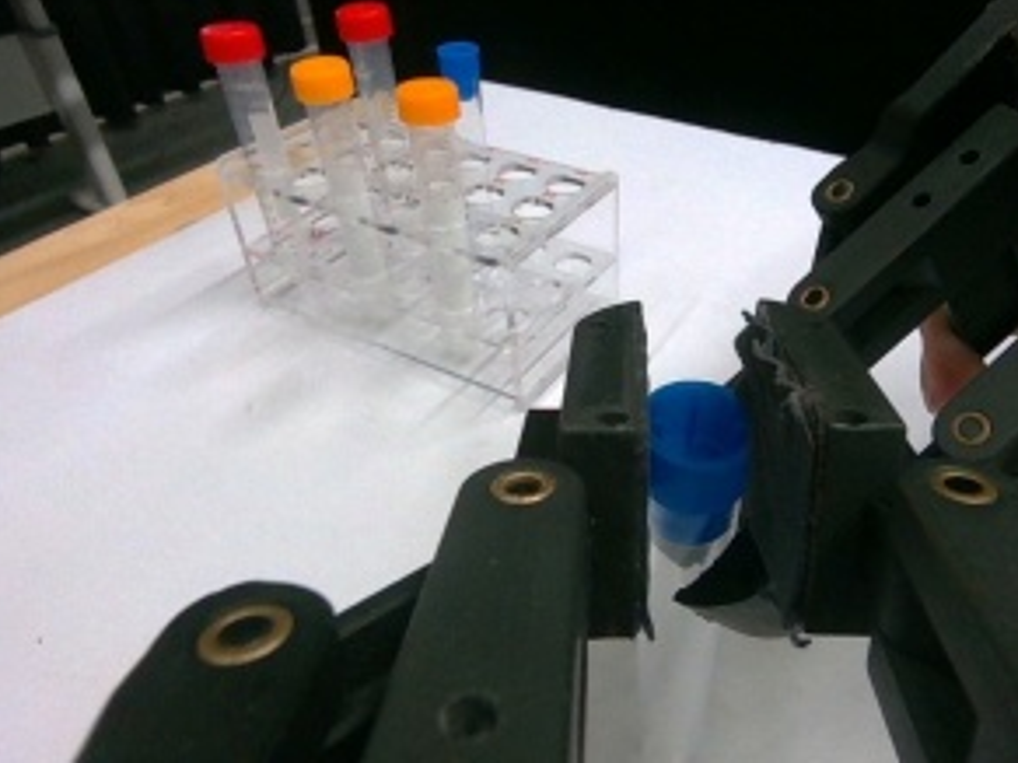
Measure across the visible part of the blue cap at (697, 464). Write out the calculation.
Real size ~ 2.0 cm
Opposite edges: (697, 383), (697, 544)
Size in the image = 544 - 383 = 161 px
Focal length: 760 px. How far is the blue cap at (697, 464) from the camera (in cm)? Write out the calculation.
Distance from the camera = focal length * real size / size in the image = 760 * 2.0 / 161 = 9.4 cm
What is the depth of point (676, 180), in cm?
47.3
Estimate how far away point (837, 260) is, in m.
0.130
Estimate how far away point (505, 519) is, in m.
0.066
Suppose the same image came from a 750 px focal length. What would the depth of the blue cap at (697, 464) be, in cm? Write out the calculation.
Distance from the camera = focal length * real size / size in the image = 750 * 2.0 / 161 = 9.3 cm
